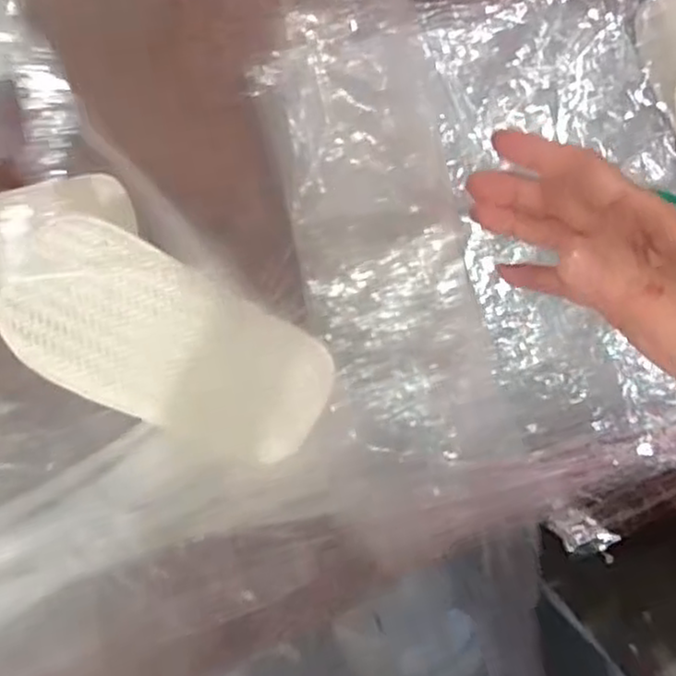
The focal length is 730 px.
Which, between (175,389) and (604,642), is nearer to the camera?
(175,389)

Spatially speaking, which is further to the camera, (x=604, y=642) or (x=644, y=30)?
(x=604, y=642)

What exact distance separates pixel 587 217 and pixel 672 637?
1.010 metres

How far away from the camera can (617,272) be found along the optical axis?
24.4 cm

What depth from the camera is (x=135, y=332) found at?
0.469 m

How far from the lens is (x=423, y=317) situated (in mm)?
486

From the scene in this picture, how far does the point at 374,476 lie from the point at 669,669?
892 mm

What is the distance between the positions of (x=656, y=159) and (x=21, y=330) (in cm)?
46.2

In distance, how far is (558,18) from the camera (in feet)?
1.705

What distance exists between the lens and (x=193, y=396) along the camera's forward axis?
45.1 cm

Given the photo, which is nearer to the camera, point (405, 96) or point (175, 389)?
point (175, 389)

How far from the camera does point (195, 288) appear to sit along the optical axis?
464 mm

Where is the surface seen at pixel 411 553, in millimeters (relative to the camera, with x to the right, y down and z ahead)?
(43, 122, 439)

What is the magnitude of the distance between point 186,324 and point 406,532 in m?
0.180

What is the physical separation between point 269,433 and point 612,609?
917mm

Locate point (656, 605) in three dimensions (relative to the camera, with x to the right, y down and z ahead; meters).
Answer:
(0.477, 0.394, 1.117)

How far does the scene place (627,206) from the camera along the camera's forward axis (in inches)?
11.33

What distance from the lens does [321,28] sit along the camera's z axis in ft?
1.700

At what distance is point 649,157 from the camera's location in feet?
1.709

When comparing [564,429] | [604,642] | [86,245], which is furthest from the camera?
[604,642]

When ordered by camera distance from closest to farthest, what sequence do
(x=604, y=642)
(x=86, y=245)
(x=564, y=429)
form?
(x=564, y=429)
(x=86, y=245)
(x=604, y=642)

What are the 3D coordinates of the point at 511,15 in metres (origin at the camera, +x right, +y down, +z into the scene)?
(0.131, -0.246, 0.519)

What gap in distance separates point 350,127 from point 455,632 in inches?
16.49
